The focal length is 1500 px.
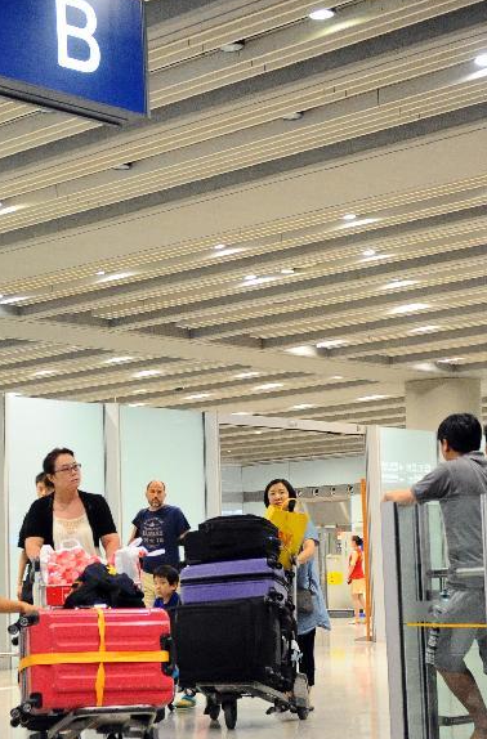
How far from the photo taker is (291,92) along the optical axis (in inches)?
414

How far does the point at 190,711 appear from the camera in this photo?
10570 millimetres

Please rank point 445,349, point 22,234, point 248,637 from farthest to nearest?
point 445,349, point 22,234, point 248,637

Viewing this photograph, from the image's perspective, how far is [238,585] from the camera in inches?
350

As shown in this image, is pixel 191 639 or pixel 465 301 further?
pixel 465 301

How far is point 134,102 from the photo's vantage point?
21.0 feet

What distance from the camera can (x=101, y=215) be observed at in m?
14.2

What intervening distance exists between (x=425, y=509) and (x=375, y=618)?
12973 millimetres

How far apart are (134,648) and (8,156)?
236 inches

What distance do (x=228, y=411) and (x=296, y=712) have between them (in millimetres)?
22088

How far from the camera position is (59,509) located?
8140 millimetres

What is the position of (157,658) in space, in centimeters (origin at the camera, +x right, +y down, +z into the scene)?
(-42, 141, 741)

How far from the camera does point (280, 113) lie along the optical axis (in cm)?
1110

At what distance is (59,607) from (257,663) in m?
1.38

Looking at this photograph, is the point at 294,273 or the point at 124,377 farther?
the point at 124,377

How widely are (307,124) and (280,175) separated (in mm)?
1431

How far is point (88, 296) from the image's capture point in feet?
59.6

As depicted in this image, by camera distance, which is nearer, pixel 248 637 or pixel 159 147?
pixel 248 637

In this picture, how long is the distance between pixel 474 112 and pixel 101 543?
15.0 ft

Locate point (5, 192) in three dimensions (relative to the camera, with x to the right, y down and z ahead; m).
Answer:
(-2.07, -1.54, 13.01)

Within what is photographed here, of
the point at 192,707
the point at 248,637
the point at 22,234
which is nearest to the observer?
the point at 248,637

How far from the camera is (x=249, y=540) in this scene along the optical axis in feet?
29.5

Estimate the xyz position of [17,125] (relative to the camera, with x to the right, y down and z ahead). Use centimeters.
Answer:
(-170, -184, 1120)
